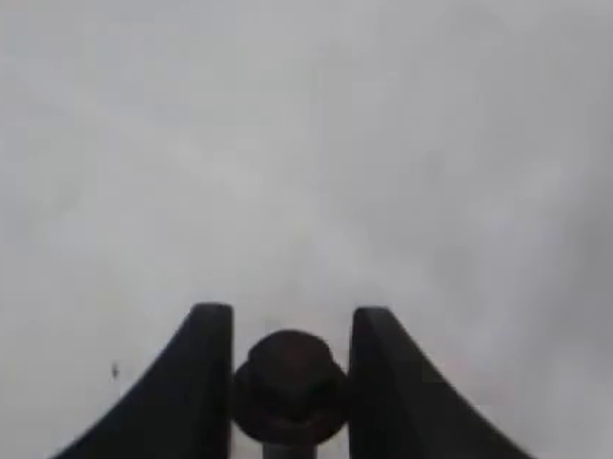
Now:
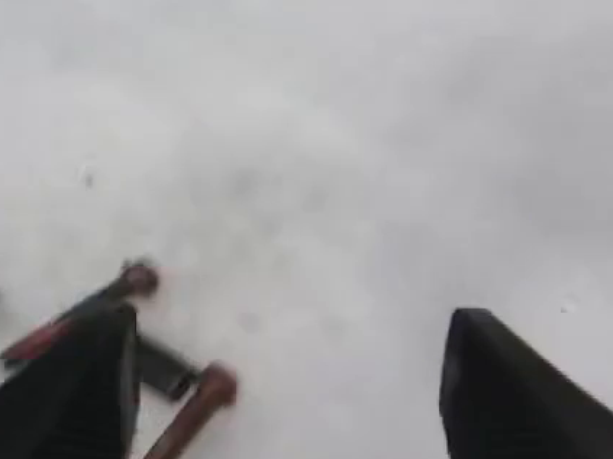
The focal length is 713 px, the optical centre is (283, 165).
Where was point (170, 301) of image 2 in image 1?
out of view
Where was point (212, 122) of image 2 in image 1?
[220, 240]
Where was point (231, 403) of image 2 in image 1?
out of view
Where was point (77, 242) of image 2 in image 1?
hidden
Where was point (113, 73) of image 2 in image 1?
[109, 195]
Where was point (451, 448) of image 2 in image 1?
on the gripper
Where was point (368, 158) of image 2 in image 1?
[388, 257]
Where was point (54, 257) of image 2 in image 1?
out of view
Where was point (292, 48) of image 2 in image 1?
[290, 123]
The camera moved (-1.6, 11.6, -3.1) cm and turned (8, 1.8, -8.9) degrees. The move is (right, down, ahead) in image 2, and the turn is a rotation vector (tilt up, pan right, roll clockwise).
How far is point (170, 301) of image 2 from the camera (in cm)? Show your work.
Match in image 1: out of view, so can't triangulate
Estimated depth ≈ 32.7 cm
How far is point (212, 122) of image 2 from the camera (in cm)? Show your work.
Match in image 1: (220, 240)
Lens distortion: small
Without the rotation = (220, 240) rotated by (-8, -1.8, 8.9) degrees = (177, 330)
Parallax in y = 330 - 122 = 208 px
Pixels from centre = 330 - 165 = 165 px
Depth = (focal length × move down - pixels from centre × move ahead) / parallax = (713 × 11.6 - 165 × (-3.1)) / 208 = (8270.8 - (-511.5)) / 208 = 8782.3 / 208 = 42.2 cm
